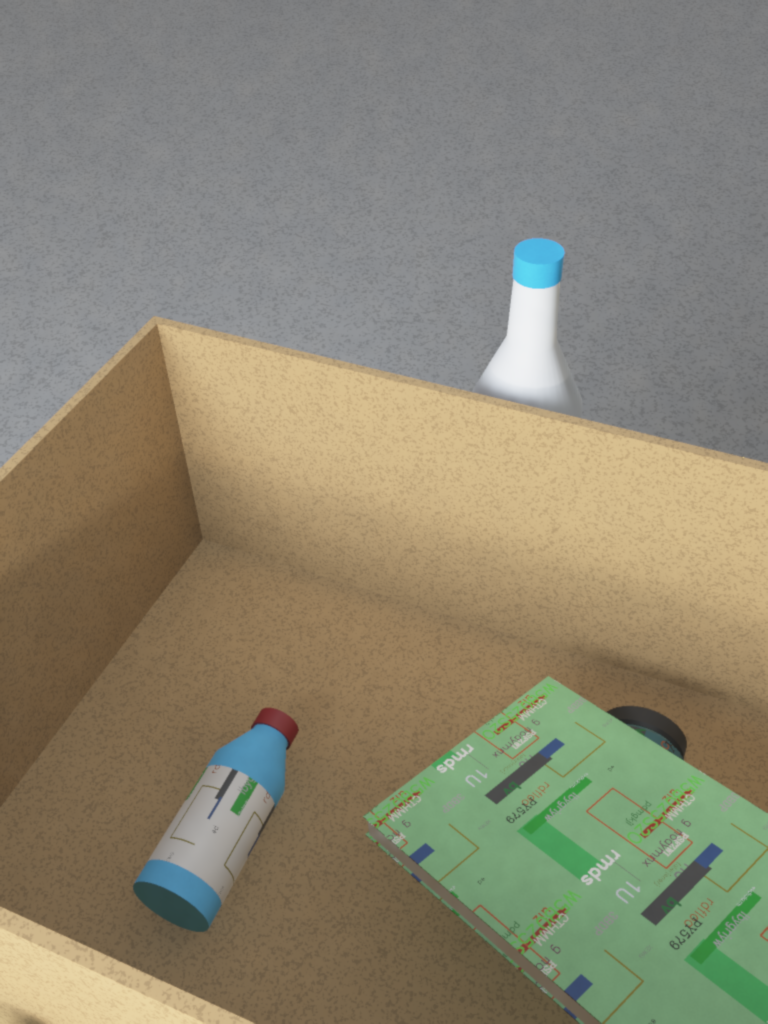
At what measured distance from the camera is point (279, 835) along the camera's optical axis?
690 millimetres

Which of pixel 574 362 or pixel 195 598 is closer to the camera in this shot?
pixel 195 598

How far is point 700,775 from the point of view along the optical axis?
62.6 centimetres

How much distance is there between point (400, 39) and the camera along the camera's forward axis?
11.593 feet

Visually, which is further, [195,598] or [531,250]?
[195,598]

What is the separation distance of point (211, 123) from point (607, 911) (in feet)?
9.72

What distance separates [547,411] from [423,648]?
0.23m

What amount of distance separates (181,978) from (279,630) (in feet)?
0.88

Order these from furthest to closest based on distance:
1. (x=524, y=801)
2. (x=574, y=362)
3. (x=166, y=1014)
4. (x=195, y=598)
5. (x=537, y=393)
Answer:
(x=574, y=362), (x=195, y=598), (x=537, y=393), (x=524, y=801), (x=166, y=1014)

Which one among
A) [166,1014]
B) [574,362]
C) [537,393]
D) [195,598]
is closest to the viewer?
[166,1014]

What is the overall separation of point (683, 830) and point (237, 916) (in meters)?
0.28

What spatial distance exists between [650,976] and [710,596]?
25.9 centimetres

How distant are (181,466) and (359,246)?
1882mm

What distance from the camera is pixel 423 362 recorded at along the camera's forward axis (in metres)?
2.25

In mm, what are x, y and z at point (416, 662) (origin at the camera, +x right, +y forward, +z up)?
(24, 788, -113)

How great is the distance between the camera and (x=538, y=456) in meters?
0.67

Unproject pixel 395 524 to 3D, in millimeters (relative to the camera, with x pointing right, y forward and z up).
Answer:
(8, 774, -9)

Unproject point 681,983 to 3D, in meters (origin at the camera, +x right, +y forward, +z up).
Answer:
(0.147, 0.519, -0.233)

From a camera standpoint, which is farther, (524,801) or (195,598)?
(195,598)

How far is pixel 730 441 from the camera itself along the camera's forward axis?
6.698ft

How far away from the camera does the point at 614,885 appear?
1.863 feet

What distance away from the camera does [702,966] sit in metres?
0.53

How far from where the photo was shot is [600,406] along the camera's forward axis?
6.981ft
